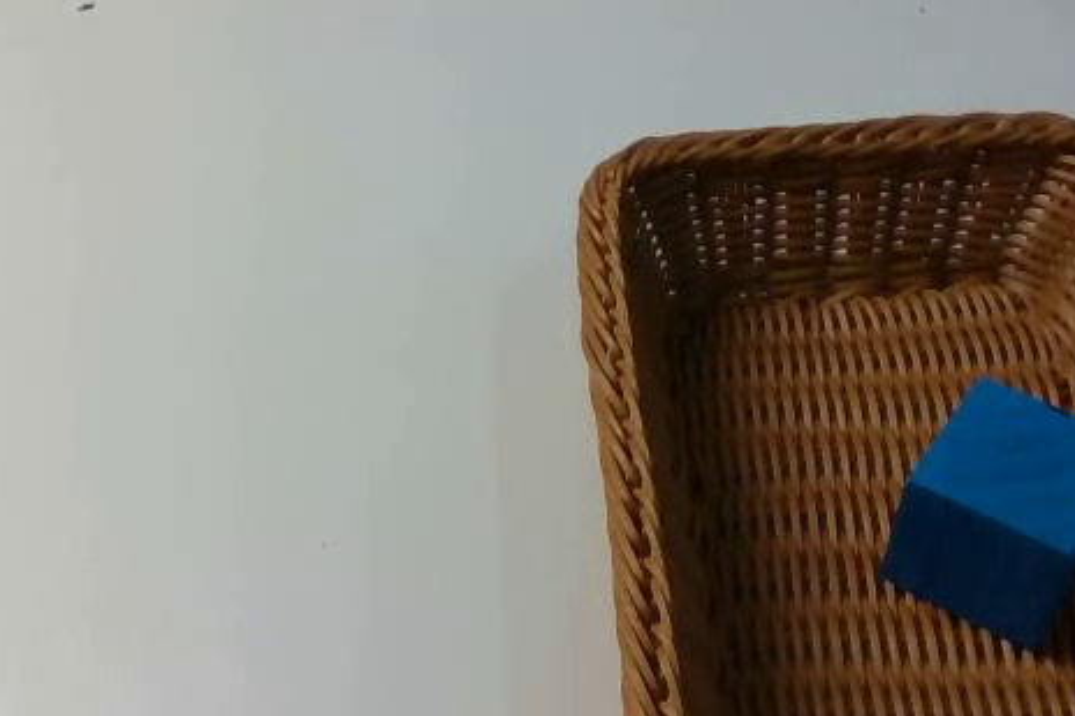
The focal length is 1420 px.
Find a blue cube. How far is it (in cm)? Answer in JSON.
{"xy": [999, 510], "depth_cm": 41.0}
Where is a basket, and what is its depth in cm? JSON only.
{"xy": [617, 450], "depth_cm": 44.1}
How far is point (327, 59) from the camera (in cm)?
71.7
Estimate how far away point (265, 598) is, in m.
0.498
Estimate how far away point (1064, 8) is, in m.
0.674
